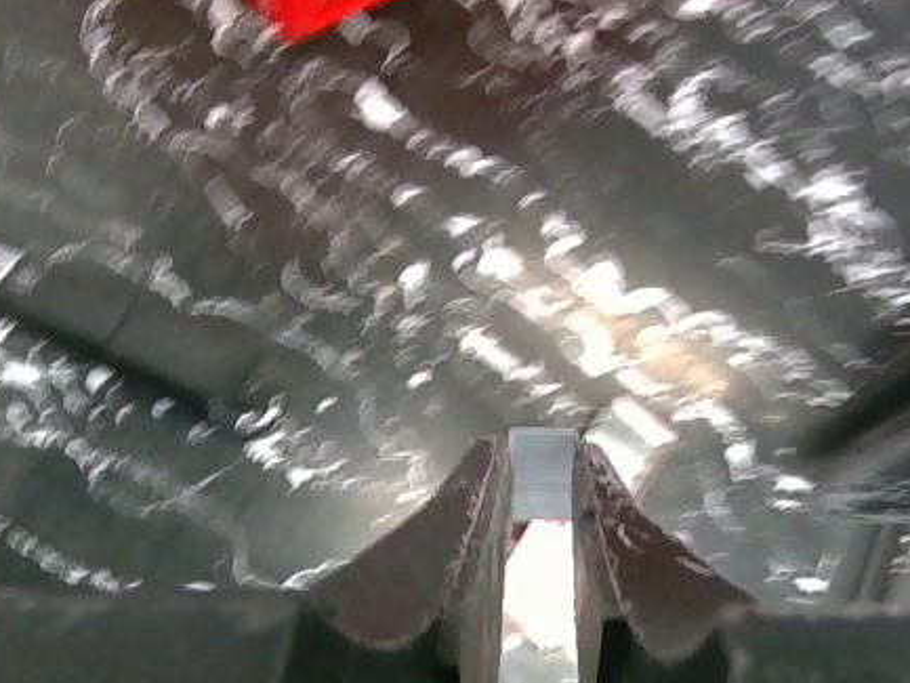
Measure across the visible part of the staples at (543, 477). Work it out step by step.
Actual size ≈ 1.7 cm
Edges: (543, 427), (543, 520)
Apparent size = 520 − 427 = 93 px
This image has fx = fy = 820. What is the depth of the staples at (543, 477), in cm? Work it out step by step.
Distance = focal length × actual size / apparent size = 820 × 1.7 / 93 = 15.0 cm
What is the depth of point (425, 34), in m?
0.474
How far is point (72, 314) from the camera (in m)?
0.378
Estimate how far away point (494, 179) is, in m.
0.466
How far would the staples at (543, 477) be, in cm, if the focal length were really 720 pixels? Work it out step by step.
Distance = focal length × actual size / apparent size = 720 × 1.7 / 93 = 13.2 cm
